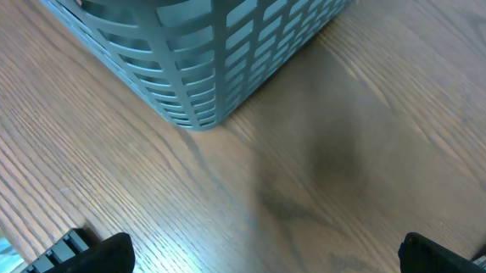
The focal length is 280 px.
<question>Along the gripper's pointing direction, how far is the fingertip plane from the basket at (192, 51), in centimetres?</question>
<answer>10.8 centimetres ahead.</answer>
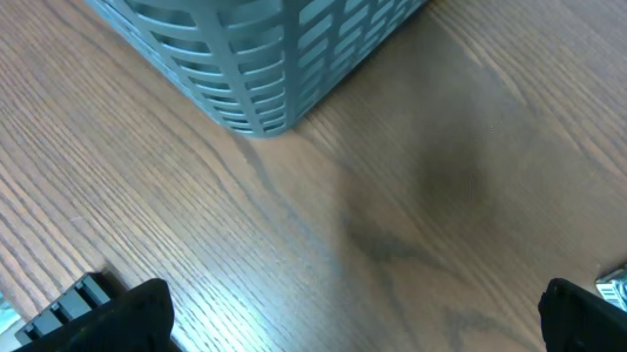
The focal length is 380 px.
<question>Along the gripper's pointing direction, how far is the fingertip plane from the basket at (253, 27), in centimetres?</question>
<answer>10.8 centimetres ahead.</answer>
